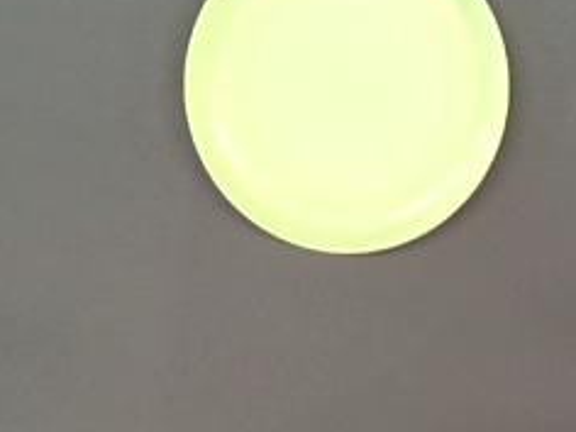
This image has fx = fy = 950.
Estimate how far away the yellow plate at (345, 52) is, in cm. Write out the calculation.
True size ≈ 18.3 cm
Opposite edges: (186, 86), (506, 86)
Apparent size = 506 - 186 = 320 px
Depth = focal length * true size / apparent size = 950 * 18.3 / 320 = 54.3 cm
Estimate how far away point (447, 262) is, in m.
0.58
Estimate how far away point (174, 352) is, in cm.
61.1
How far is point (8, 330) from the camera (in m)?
0.61
